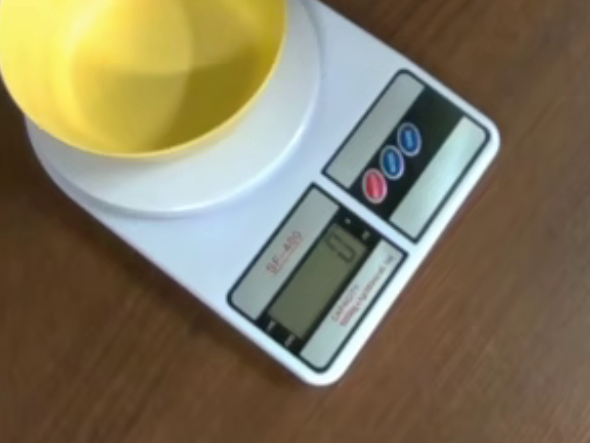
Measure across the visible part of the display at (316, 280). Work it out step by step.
True size ≈ 5.1 cm
Edges: (284, 325), (352, 234)
Apparent size = √((352 - 284)² + (325 - 234)²) = 114 px
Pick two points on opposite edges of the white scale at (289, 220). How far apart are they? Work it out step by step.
True size ≈ 15.2 cm
Edges: (166, 274), (353, 25)
Apparent size = √((353 - 166)² + (274 - 25)²) = 311 px
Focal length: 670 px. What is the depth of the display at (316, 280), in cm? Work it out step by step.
Distance = focal length · true size / apparent size = 670 · 5.1 / 114 = 30.0 cm
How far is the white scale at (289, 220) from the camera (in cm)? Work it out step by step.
Distance = focal length · true size / apparent size = 670 · 15.2 / 311 = 32.7 cm
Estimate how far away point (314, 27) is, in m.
0.324
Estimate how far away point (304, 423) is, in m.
0.304
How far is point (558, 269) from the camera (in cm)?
32.3
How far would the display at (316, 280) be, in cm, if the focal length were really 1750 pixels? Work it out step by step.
Distance = focal length · true size / apparent size = 1750 · 5.1 / 114 = 78.3 cm
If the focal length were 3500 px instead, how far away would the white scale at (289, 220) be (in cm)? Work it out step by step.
Distance = focal length · true size / apparent size = 3500 · 15.2 / 311 = 171.1 cm
